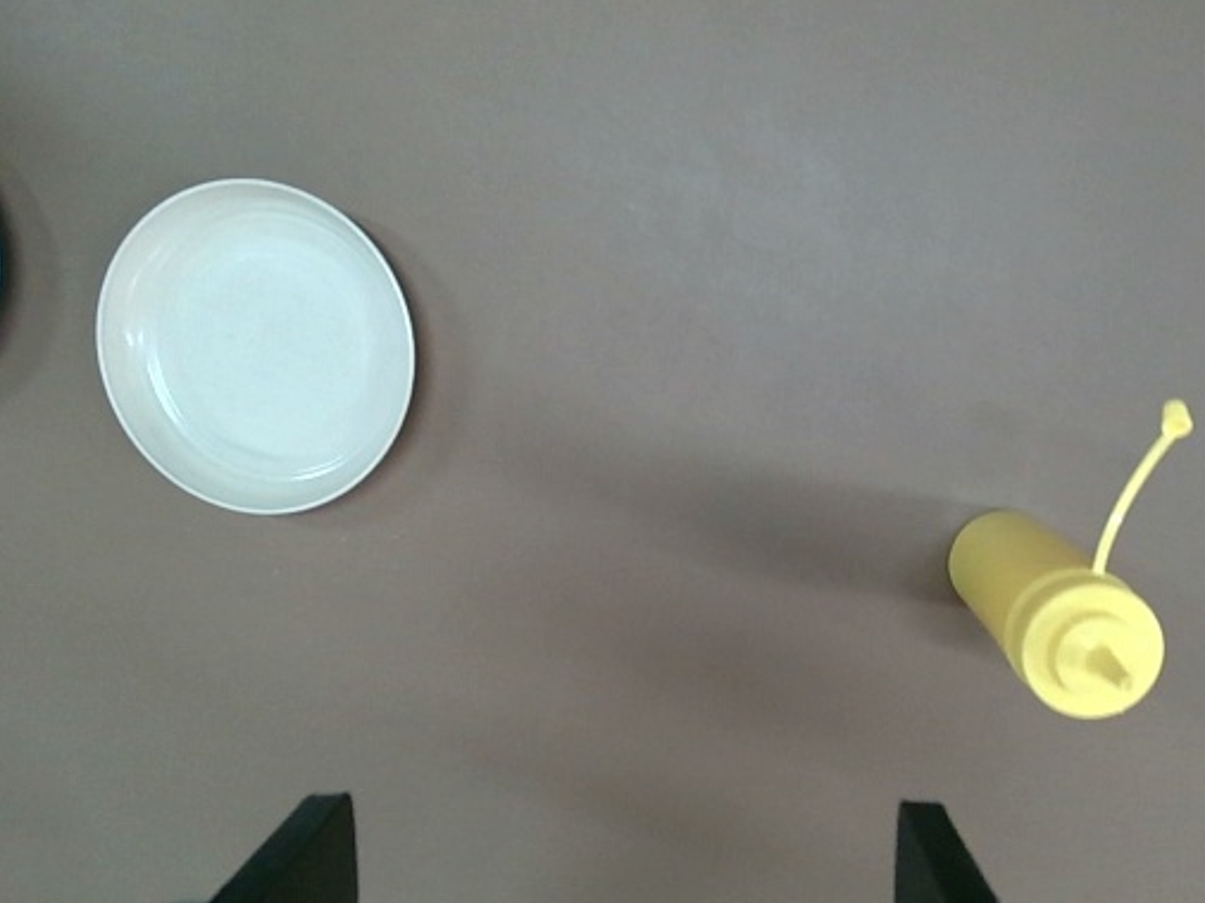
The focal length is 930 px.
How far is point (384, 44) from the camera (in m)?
0.54
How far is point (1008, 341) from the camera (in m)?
0.54
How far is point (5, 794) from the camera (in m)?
0.64
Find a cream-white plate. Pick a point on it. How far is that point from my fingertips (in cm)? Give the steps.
Where the fingertips would meet: pixel (633, 823), depth ≈ 16.4 cm
Cream-white plate: pixel (251, 318), depth ≈ 56.5 cm
Ahead = object depth - fingertip depth = 56.5 - 16.4 = 40.1 cm
Right of the fingertips ≈ -26.2 cm
Down from the fingertips ≈ -16.4 cm
Straight-line distance = √(ahead² + right² + down²) = √(40.1² + (-26.2)² + (-16.4)²) = 50.6 cm
